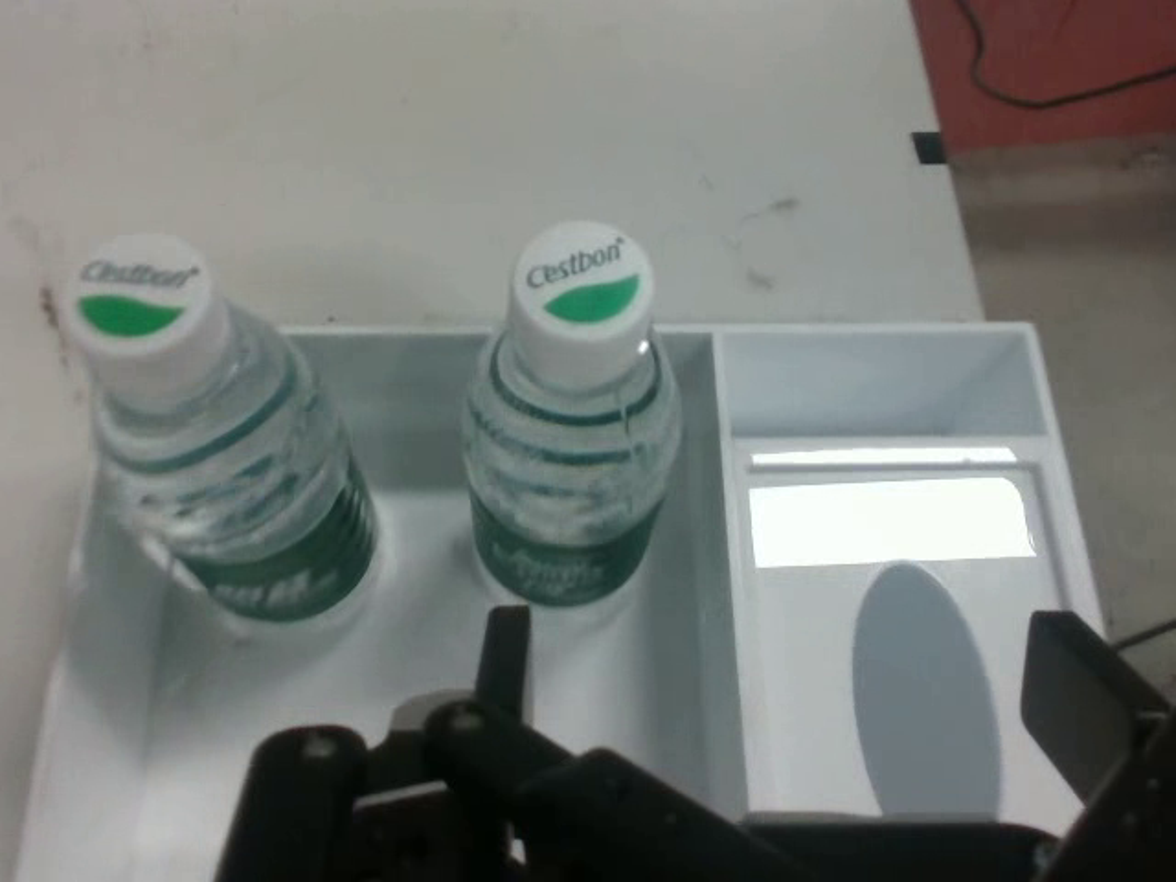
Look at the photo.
depth of the bottle at x=574, y=408

Around 26.3 centimetres.

how wide the white cap at x=581, y=289 is?

Around 3.0 centimetres.

Find the distance between the white cap at x=581, y=289 and the camera.

Around 23.8 centimetres.

